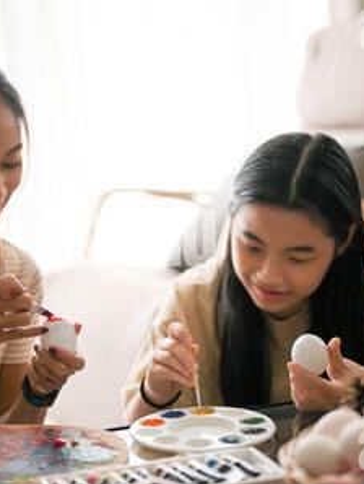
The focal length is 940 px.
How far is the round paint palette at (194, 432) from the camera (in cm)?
96.3
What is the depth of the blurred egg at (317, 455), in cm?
70.8
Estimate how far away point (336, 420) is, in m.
0.742
